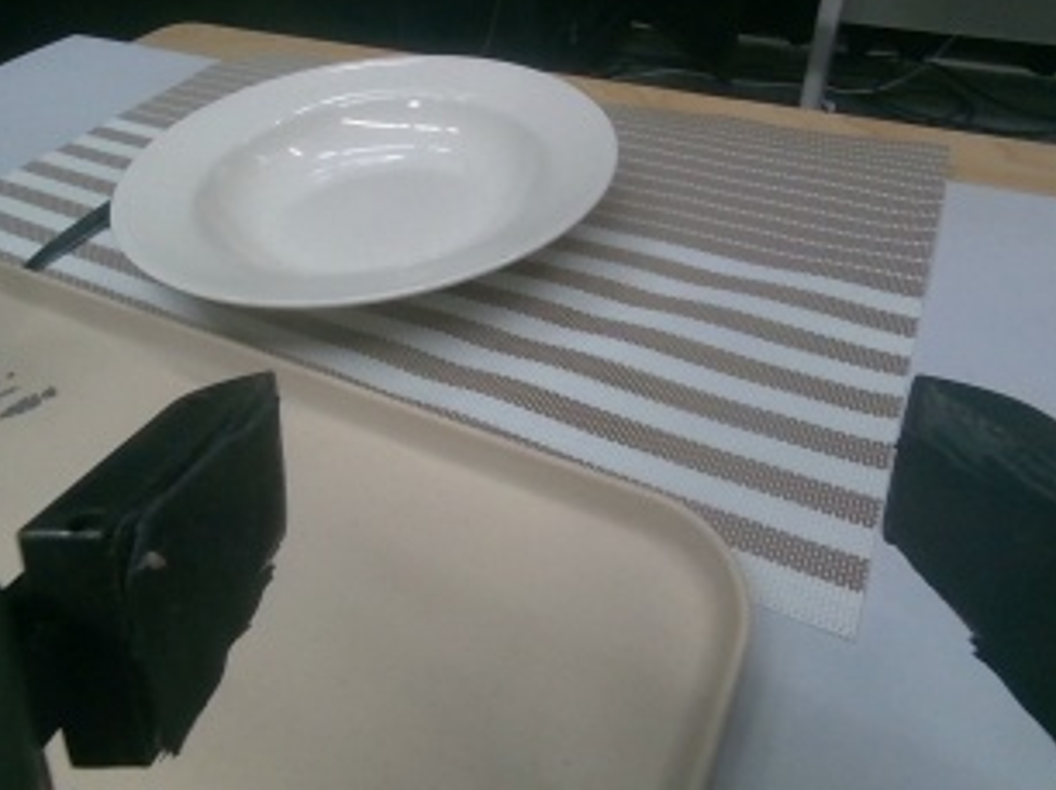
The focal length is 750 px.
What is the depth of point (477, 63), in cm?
38.5
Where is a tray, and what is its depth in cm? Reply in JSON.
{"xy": [491, 643], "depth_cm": 19.3}
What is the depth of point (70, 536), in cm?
5.9
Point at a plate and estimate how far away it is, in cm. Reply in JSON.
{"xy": [370, 177], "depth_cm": 36.4}
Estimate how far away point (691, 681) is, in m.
0.18
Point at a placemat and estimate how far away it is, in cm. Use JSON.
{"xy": [681, 350], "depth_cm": 27.0}
